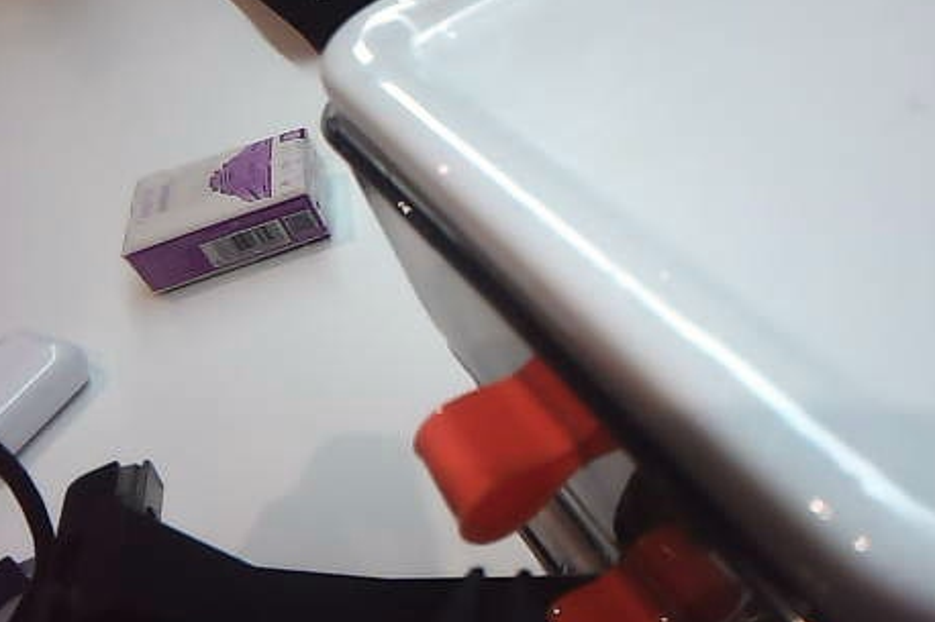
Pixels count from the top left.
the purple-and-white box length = 0.077 m
